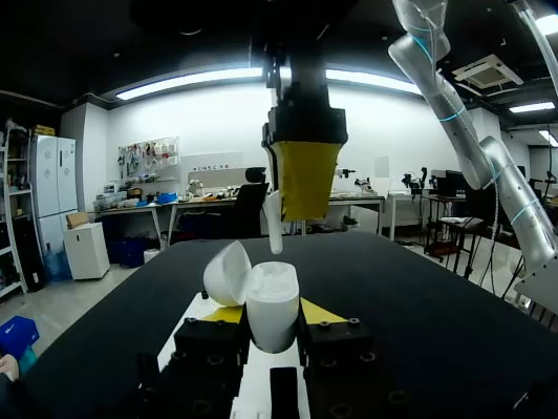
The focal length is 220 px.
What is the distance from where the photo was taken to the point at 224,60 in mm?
2522

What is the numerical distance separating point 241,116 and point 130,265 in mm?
2553

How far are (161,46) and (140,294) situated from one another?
3189 millimetres

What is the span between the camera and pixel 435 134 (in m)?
3.117

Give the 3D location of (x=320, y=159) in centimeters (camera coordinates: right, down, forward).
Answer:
(1.5, -1.9, 8.0)

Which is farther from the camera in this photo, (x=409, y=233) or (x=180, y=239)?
(x=409, y=233)

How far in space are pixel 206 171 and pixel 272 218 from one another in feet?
10.197

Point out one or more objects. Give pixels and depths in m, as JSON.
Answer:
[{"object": "open white plastic earbud case", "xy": [272, 305], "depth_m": 0.084}]

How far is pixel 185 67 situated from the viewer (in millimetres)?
2494

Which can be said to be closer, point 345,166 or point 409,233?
point 345,166

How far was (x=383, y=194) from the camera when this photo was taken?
253.5cm

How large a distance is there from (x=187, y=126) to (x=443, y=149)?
438.1 centimetres

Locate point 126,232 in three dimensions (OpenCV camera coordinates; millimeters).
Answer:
(-2401, 343, 2877)

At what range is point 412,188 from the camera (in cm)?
263.2

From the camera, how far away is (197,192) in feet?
9.718

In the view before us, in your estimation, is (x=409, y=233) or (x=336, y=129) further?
(x=409, y=233)

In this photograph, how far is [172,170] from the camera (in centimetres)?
298.4

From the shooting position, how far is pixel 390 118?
3068 millimetres
